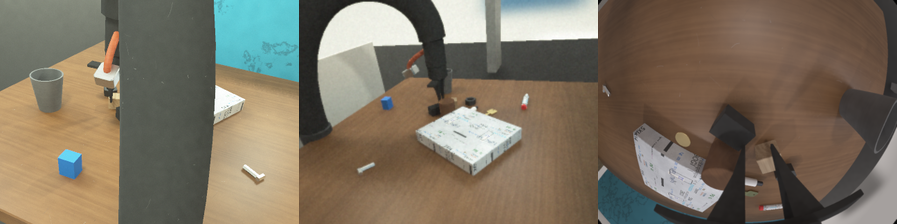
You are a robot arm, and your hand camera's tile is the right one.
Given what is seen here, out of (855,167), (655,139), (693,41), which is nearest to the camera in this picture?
(693,41)

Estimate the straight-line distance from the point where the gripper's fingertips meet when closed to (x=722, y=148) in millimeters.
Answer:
40

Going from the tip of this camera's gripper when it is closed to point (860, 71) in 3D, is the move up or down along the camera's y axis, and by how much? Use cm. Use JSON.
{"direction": "up", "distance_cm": 10.0}

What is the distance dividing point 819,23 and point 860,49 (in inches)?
3.50

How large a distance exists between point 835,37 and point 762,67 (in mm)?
112

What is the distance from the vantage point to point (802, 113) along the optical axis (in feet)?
0.433

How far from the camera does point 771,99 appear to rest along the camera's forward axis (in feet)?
0.409

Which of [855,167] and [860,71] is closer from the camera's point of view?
[860,71]

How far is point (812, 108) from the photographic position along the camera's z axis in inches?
5.11

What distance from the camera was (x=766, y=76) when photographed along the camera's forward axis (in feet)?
0.376

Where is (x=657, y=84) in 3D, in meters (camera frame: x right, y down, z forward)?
(-0.116, -0.036, 0.112)

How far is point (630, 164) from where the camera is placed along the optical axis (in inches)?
7.33

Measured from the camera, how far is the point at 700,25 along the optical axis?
90 millimetres

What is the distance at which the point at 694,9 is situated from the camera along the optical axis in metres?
0.080

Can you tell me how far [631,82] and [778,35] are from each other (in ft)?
0.702

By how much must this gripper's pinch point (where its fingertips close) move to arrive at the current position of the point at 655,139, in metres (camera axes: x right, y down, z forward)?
(-0.146, 0.005, 0.010)

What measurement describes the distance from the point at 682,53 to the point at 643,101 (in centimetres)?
9.8

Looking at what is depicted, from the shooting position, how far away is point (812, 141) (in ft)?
0.493

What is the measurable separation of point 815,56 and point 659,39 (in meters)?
0.188

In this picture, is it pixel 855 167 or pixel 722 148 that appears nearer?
pixel 722 148

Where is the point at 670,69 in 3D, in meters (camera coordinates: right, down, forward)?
(-0.090, -0.050, 0.106)

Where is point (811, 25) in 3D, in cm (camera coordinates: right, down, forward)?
(7.4, -10.0, 9.0)

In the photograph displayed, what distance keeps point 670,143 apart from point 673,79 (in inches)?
3.72

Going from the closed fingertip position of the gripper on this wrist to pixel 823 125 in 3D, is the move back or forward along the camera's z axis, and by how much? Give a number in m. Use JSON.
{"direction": "forward", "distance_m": 0.025}

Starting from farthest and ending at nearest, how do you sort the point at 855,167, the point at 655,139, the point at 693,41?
the point at 855,167, the point at 655,139, the point at 693,41

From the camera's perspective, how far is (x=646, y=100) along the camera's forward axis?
11.9cm
